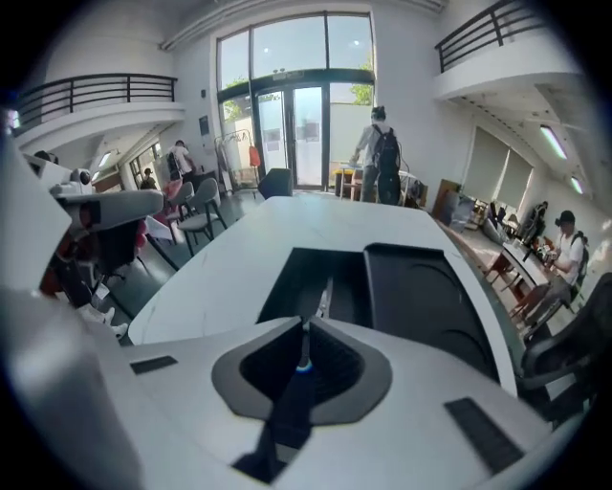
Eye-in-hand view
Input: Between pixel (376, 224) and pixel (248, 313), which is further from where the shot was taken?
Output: pixel (376, 224)
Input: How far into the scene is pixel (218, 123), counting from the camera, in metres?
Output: about 2.49 metres
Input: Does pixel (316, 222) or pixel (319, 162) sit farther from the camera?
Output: pixel (319, 162)
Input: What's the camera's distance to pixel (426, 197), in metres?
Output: about 2.66 metres
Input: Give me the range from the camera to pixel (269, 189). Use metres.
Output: about 1.31 metres
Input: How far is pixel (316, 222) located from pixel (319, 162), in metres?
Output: about 3.16 metres
